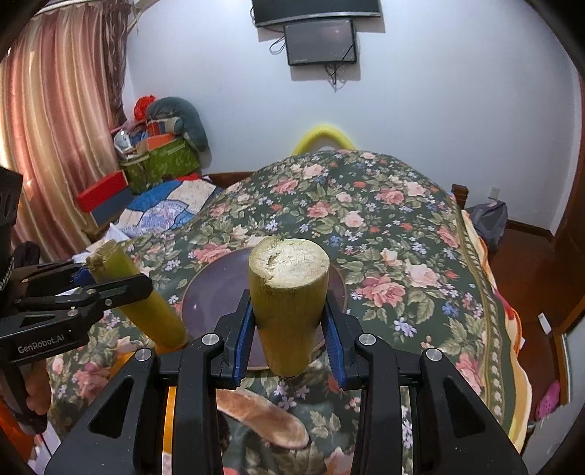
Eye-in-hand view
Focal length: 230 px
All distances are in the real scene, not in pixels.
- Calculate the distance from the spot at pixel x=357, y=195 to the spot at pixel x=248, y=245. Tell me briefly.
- Somewhere around 0.255 m.
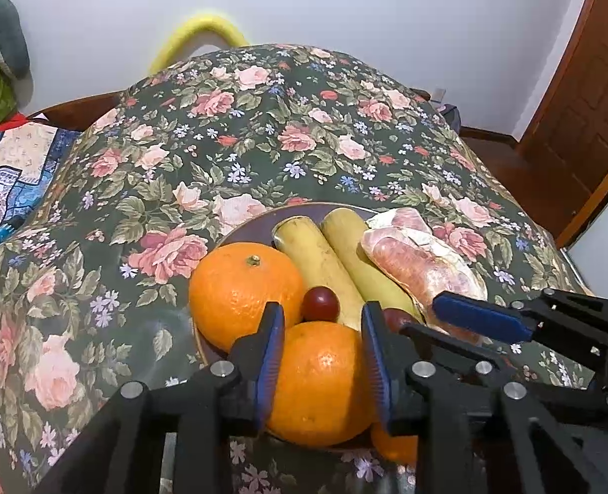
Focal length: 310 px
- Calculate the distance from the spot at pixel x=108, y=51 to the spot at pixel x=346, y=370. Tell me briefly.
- Somewhere around 1.447 m.
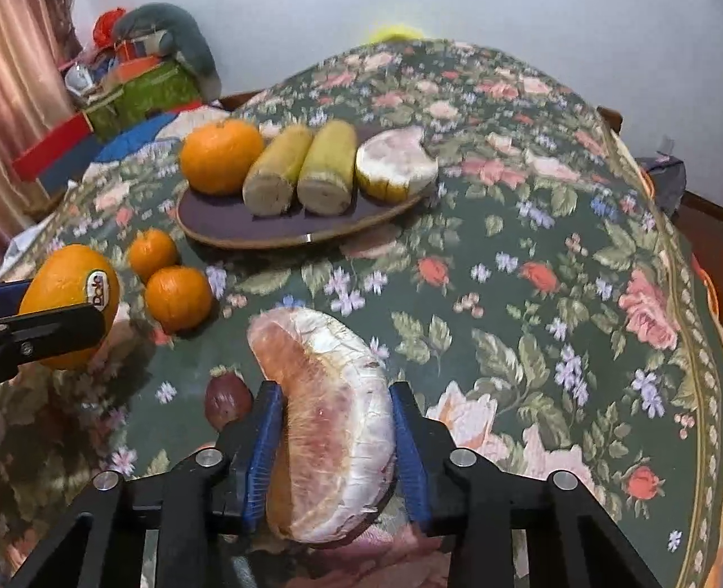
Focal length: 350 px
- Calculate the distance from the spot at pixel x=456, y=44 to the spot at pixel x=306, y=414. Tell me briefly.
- Somewhere around 0.664 m.
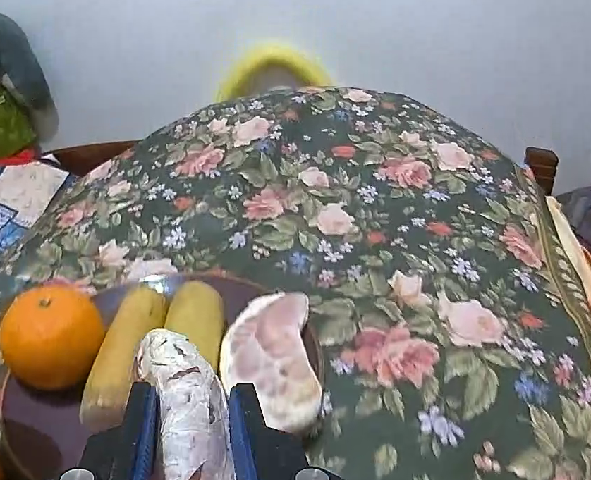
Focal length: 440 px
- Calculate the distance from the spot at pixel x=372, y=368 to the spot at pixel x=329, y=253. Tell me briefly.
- Somewhere around 0.145 m.
